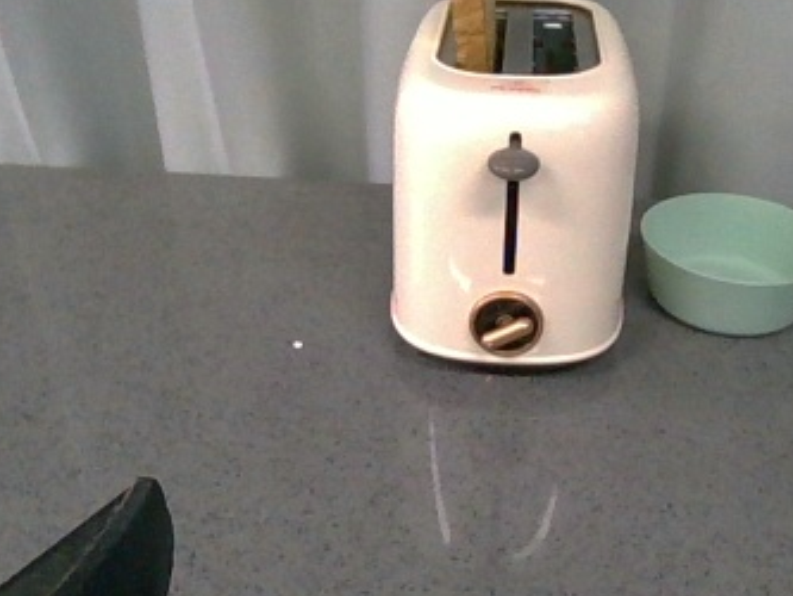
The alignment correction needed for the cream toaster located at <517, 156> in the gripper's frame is 21 millimetres to the right and 90 millimetres down.
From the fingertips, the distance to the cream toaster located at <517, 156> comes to 363 millimetres.
